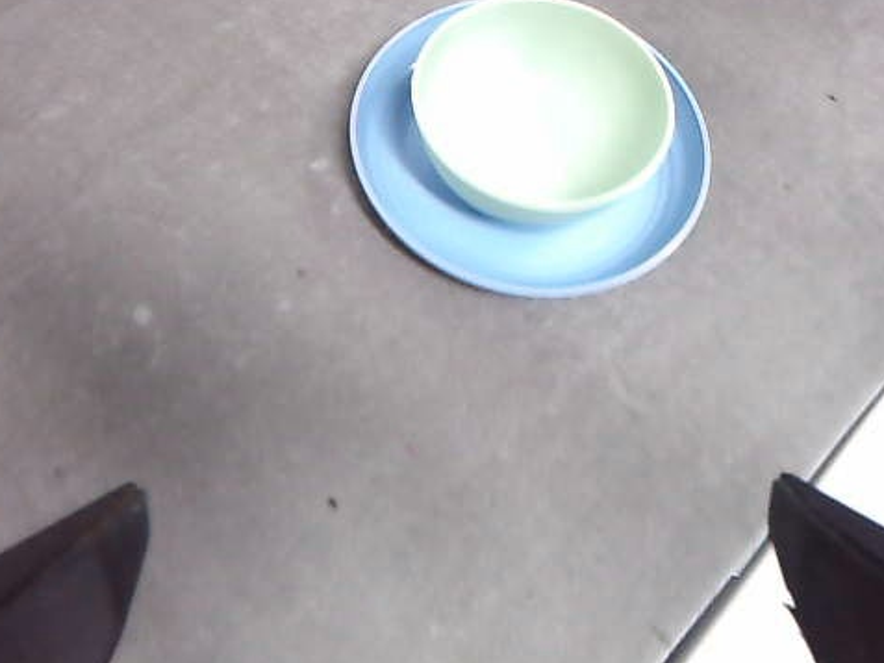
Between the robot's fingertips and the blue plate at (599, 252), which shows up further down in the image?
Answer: the robot's fingertips
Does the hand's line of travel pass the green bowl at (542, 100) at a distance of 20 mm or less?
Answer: no
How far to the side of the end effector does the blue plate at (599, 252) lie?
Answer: right by 73 mm
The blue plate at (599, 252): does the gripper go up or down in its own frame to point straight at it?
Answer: down
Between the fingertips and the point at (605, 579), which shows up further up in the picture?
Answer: the fingertips
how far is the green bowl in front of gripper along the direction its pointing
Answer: approximately 409 mm
